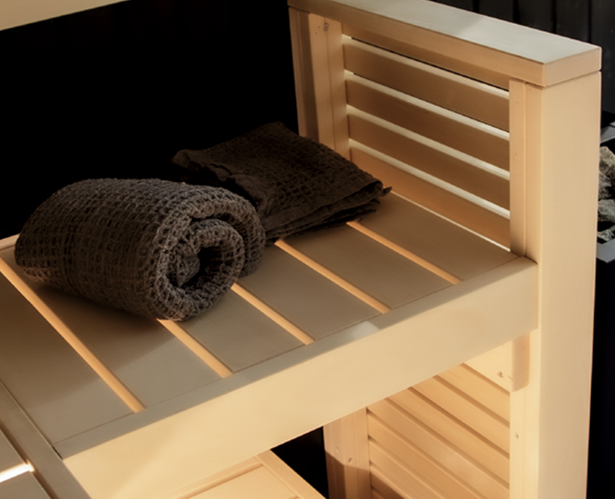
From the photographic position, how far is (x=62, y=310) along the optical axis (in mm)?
1356

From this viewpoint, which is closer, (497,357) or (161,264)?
(161,264)

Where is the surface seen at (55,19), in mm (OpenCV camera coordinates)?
(-344, -314, 1518)

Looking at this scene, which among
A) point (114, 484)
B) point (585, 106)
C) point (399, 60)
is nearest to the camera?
point (114, 484)

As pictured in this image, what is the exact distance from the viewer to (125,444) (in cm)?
112

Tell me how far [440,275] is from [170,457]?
1.39ft

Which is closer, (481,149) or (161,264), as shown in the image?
(161,264)

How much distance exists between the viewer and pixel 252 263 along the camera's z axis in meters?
1.40

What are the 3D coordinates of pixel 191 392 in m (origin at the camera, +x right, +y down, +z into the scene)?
(-0.12, 0.15, 1.18)

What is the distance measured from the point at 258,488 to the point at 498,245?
2.10ft

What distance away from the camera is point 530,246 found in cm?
140

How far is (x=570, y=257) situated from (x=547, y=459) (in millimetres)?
304

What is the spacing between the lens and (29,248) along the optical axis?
135 centimetres

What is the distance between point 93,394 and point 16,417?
0.08 meters

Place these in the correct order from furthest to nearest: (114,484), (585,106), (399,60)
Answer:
(399,60), (585,106), (114,484)

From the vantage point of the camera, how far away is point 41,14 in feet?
4.83

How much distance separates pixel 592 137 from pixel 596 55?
108 millimetres

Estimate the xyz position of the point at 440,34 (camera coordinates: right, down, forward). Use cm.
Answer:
(17, -27, 141)

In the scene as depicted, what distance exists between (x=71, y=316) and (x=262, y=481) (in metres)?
0.63

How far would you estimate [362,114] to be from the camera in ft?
5.60

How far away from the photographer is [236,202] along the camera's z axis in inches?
52.3

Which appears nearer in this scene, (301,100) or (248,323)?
(248,323)

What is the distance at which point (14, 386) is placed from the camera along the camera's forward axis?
1.21 meters
